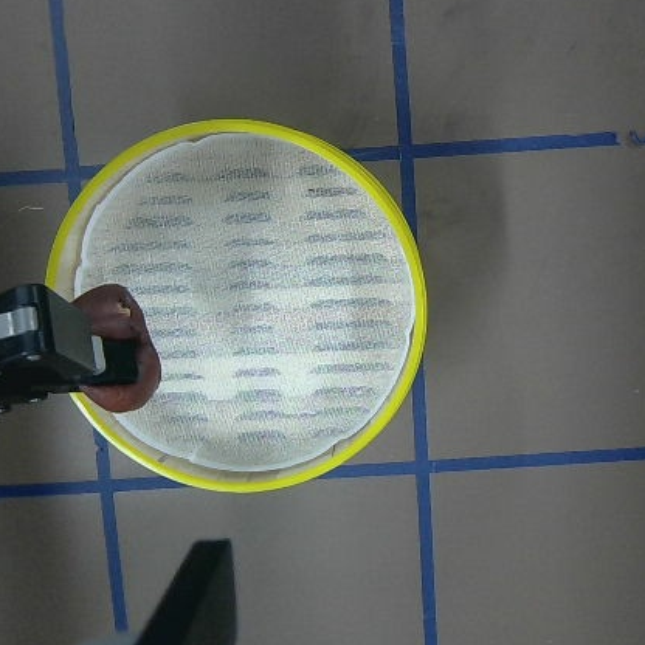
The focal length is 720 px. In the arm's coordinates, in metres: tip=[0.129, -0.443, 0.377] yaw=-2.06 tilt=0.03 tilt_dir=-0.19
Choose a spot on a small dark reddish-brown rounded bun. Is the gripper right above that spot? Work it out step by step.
Small dark reddish-brown rounded bun: pixel (113, 310)
Where the gripper would land: (420, 354)
Gap right in the picture ≈ -0.154 m
Gap up in the picture ≈ 0.036 m
Picture right, in the arm's axes = (cos(yaw), sin(yaw)) = (cos(-2.06), sin(-2.06)) = (-0.470, -0.883)
Picture up, in the arm's axes = (-sin(yaw), cos(yaw)) = (0.883, -0.470)
Move = gap right × picture right + gap up × picture up = -0.154 × (-0.470, -0.883) + 0.036 × (0.883, -0.470) = (0.104, 0.119) m
Target = tip + move = (0.129, -0.443) + (0.104, 0.119) = (0.233, -0.324) m
Length of the move = √(0.104² + 0.119²) = 0.158 m
Lined up (within 0.02 m)? 0.158 ≥ 0.02, so no
